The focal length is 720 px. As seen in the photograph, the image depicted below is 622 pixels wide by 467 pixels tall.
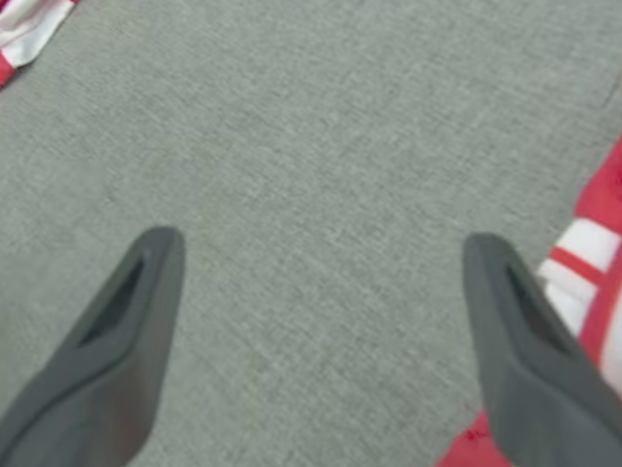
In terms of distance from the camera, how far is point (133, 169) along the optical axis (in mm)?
255

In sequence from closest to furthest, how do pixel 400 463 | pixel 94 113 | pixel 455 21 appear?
pixel 400 463 → pixel 455 21 → pixel 94 113

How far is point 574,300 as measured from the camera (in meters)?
0.16

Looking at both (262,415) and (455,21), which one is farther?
(455,21)

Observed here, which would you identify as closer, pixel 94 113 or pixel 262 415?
pixel 262 415

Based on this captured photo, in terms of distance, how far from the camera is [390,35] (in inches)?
9.14

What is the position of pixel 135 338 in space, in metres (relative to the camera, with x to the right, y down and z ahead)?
(-0.021, 0.012, 0.087)

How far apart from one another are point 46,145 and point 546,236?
196mm

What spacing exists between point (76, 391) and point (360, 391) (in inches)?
4.52

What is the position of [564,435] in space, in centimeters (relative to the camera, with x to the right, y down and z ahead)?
(2.6, 2.1, 7.4)

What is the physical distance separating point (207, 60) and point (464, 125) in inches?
4.16

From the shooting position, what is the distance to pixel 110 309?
9.1cm

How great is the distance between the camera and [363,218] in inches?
8.09

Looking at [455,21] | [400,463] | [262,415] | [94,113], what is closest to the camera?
[400,463]

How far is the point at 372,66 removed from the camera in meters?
0.23

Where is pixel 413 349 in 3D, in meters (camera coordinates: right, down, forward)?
(0.026, 0.029, 0.183)

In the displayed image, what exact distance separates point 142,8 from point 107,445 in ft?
0.82

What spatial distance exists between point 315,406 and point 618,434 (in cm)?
12.3

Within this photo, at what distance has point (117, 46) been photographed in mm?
291

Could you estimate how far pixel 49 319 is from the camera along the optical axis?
0.804 feet

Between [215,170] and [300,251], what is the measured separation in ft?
0.15

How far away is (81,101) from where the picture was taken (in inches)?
11.26

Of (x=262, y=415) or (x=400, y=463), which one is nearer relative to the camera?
(x=400, y=463)
